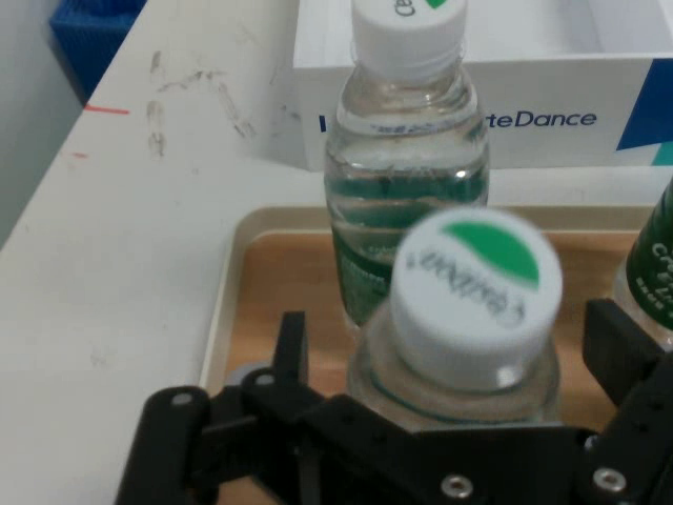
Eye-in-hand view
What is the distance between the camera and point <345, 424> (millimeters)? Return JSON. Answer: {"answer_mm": 114}
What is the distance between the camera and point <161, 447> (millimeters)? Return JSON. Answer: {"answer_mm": 116}
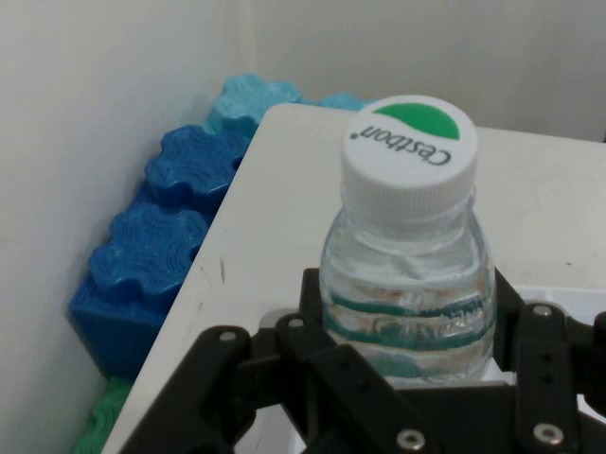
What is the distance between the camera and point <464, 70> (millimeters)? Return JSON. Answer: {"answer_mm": 1053}
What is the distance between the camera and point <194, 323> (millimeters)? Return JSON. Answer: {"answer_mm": 536}
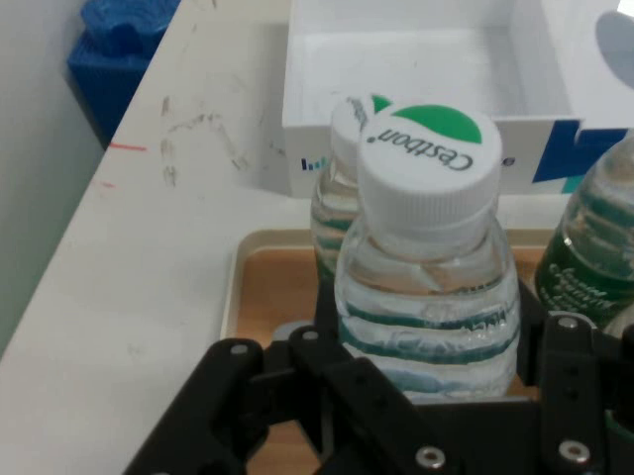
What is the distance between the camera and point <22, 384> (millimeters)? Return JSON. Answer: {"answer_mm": 389}
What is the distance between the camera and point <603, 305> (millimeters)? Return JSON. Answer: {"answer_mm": 321}
